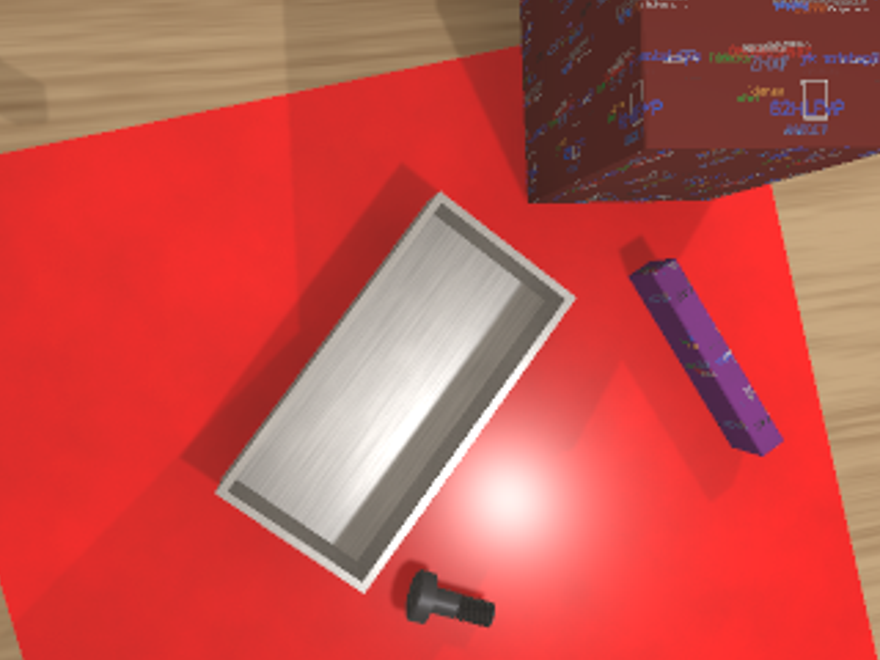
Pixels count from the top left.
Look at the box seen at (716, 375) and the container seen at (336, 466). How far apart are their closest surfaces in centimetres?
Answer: 3.8 cm
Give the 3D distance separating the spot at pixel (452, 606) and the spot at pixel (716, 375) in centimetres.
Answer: 15.7 cm
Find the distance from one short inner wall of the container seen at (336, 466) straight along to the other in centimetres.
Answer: 14.6 cm
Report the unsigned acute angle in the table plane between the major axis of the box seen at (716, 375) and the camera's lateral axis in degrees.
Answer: 57 degrees
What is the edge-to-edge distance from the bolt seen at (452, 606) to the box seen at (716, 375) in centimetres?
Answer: 13.8 cm
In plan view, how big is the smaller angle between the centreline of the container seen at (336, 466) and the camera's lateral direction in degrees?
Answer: 53 degrees
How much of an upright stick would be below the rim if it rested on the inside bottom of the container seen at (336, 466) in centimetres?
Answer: 3.3 cm
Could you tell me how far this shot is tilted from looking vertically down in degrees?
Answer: 9 degrees
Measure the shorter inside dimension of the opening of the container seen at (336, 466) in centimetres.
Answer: 6.7 cm
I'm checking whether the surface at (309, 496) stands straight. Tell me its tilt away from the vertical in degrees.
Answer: 90 degrees
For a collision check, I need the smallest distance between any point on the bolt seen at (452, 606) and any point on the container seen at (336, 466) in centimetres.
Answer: 2.1 cm
